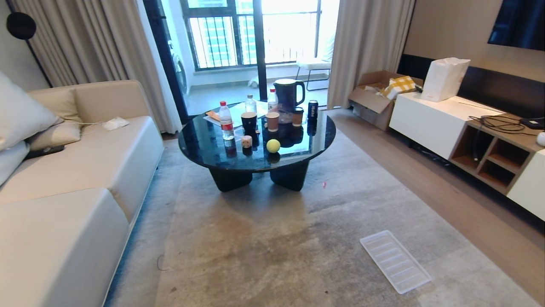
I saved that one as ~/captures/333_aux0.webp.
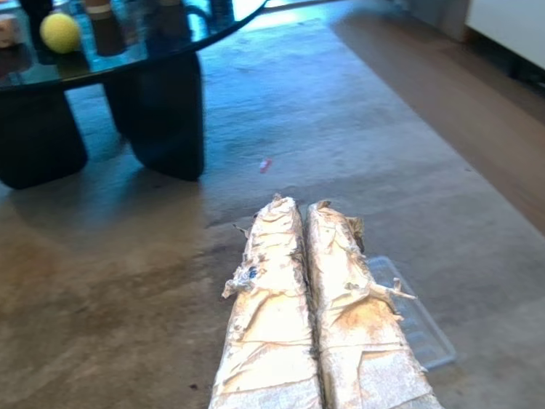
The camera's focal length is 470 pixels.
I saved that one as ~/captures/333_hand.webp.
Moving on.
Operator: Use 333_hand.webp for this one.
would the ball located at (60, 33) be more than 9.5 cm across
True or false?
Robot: False.
